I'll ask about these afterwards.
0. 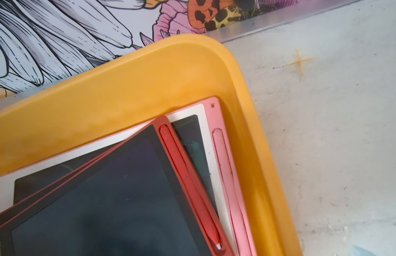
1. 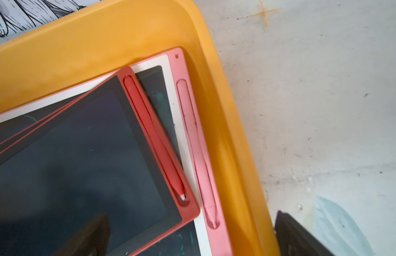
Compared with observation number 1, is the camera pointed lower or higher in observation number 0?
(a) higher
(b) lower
(a) higher
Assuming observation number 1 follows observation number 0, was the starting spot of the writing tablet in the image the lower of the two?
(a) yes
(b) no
(a) yes
